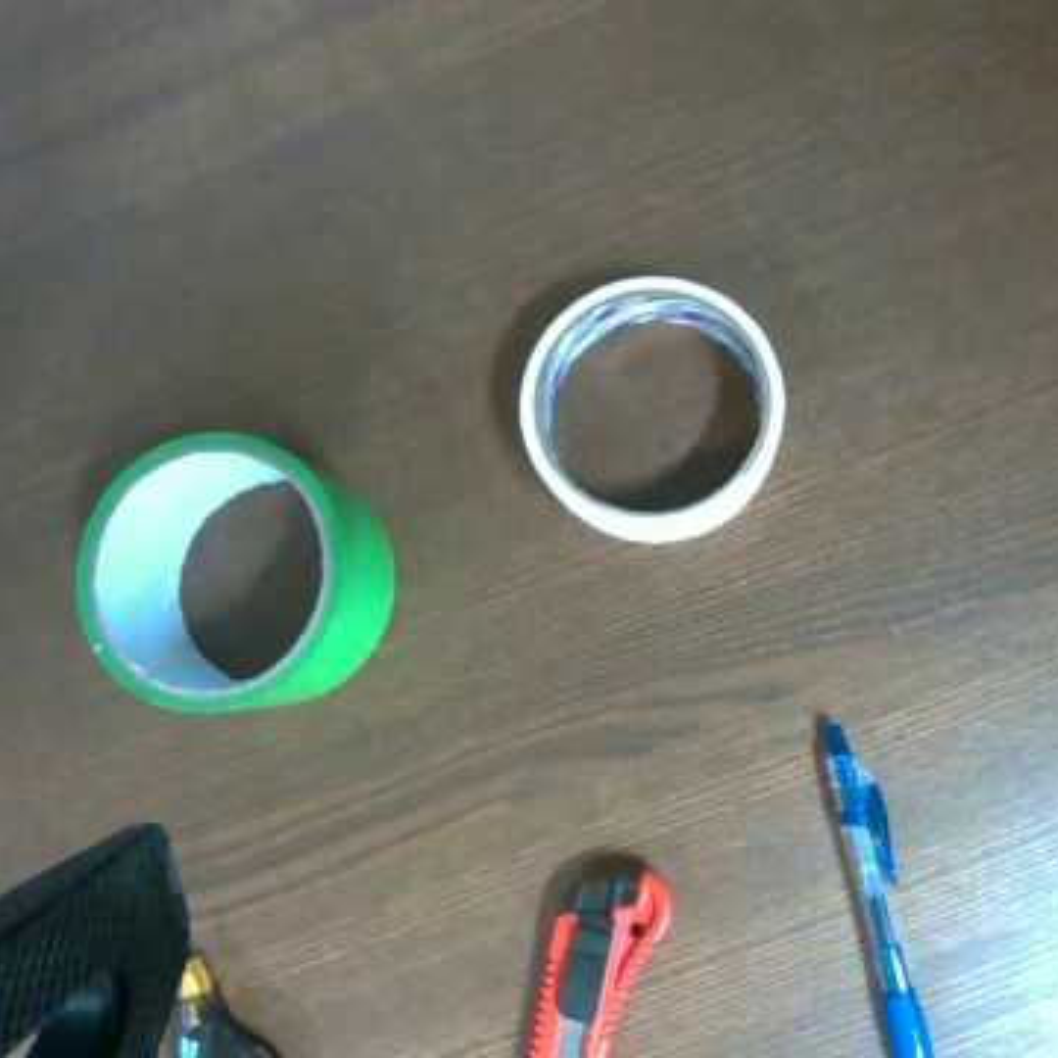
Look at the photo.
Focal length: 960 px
If the image were rotated 90 degrees counterclockwise, would the green tape roll at <204, 468> be above or below the white tape roll at <648, 298>?
A: below B: above
-> A
If you cropped rows off the bottom of the photo one at a time, which of the red box cutter at <615, 912> or the white tape roll at <648, 298> would disappear first?
A: the white tape roll B: the red box cutter
-> B
Cutting away the image from the top down, is the red box cutter at <615, 912> gone before the green tape roll at <204, 468>?
A: no B: yes
-> A
If the red box cutter at <615, 912> and the green tape roll at <204, 468> traded places in a tray, with the red box cutter at <615, 912> moving to where the green tape roll at <204, 468> is, which way in the image would the red box cutter at <615, 912> move, left or right?
A: left B: right
-> A
If the image were flipped vertically, which would be further left, the red box cutter at <615, 912> or the blue pen at <859, 792>?
A: the red box cutter B: the blue pen
-> A
